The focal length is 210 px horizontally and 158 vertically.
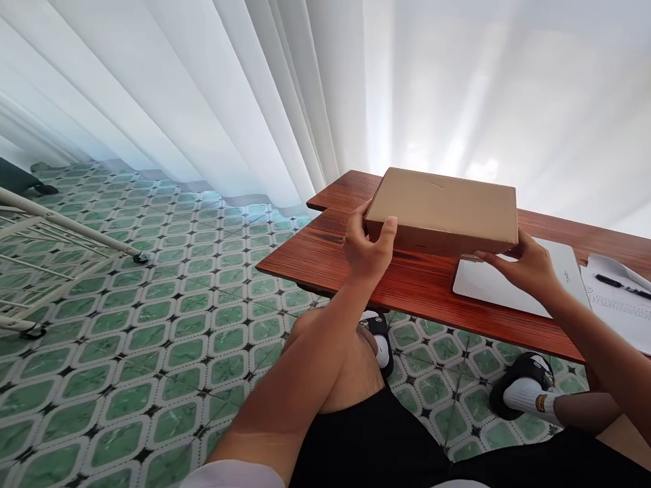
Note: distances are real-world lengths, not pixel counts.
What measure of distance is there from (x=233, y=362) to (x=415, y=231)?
814 millimetres

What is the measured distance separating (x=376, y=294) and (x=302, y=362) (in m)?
0.164

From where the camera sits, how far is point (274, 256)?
485 millimetres

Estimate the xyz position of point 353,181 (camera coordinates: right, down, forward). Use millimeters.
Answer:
(84, -256, 678)

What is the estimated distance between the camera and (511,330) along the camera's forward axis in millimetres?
271

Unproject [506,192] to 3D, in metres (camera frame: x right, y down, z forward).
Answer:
(0.268, -0.108, 0.258)

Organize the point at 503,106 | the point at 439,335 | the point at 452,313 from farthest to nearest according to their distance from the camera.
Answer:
the point at 439,335 > the point at 503,106 > the point at 452,313

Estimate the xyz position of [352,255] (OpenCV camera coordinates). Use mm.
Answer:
(35, 21, 292)

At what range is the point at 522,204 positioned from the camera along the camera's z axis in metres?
0.464

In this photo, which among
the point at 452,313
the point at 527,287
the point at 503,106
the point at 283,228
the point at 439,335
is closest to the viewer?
the point at 527,287

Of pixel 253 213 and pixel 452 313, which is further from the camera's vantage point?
pixel 253 213

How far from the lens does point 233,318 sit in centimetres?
96.2

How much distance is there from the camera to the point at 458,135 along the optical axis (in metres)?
0.460

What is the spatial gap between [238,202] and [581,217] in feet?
4.679

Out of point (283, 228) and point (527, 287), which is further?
point (283, 228)

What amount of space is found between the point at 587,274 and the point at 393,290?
0.449 meters

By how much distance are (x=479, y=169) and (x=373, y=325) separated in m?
0.721

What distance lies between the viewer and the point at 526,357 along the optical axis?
0.554 m

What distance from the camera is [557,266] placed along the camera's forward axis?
320 millimetres

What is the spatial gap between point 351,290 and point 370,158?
1.982 ft

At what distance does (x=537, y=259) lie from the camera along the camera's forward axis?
7.96 inches

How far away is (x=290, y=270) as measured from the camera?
0.452 m

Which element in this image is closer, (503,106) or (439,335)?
(503,106)
